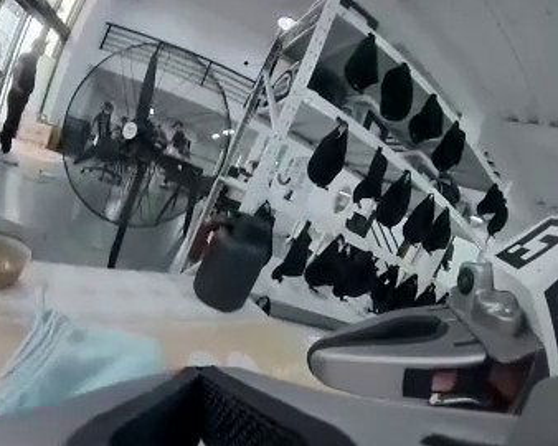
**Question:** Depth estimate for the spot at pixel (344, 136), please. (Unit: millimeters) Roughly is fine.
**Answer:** 1045 millimeters

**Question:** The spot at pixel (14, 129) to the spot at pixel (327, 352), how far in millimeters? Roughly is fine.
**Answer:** 3991 millimeters

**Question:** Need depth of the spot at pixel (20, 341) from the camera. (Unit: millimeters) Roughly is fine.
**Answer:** 177 millimeters

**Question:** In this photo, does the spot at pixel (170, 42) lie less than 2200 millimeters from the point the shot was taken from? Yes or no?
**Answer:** no

